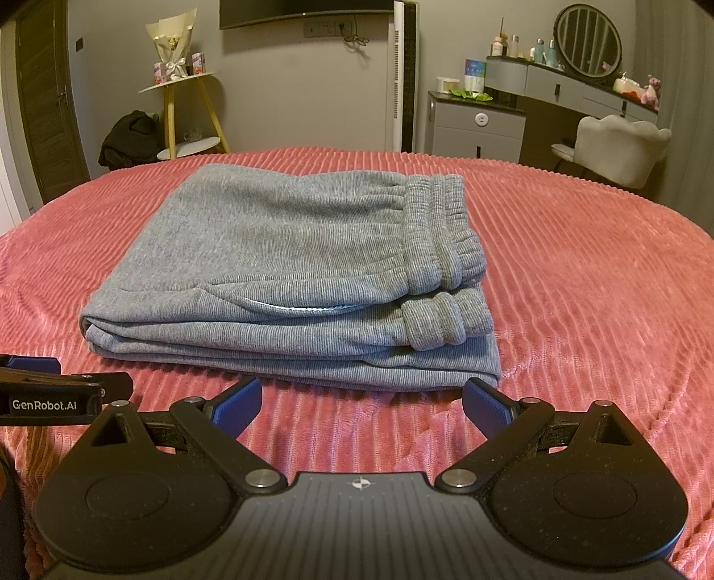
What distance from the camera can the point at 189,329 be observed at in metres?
0.182

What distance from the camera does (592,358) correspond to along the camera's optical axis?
21.4 centimetres

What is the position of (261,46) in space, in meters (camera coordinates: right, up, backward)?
(-0.565, 1.428, -1.364)

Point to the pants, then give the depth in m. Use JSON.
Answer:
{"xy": [290, 267], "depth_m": 0.235}

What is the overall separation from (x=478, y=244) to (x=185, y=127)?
6.965 feet

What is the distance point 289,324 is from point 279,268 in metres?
0.062

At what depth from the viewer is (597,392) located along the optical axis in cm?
19.1

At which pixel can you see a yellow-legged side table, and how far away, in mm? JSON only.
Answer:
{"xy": [171, 119], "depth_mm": 1281}

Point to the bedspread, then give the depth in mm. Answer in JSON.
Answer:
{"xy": [580, 290], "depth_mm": 276}

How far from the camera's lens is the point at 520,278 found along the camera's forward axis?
0.286 m

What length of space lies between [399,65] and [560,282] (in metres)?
1.391

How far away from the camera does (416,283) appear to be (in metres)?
0.192

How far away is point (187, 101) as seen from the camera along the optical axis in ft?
4.987

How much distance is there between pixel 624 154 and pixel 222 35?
209.5 cm

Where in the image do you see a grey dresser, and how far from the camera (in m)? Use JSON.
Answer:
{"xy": [477, 120], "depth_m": 1.179}

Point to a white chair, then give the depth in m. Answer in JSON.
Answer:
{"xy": [615, 147], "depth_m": 0.932}

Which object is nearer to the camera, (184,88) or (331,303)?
(331,303)

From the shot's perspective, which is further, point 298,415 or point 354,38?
point 354,38

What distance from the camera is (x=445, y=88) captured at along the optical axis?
132.8cm

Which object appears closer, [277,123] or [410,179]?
[410,179]

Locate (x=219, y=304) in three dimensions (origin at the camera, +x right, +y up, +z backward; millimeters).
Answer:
(-84, 0, -181)

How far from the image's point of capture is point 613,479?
0.149ft
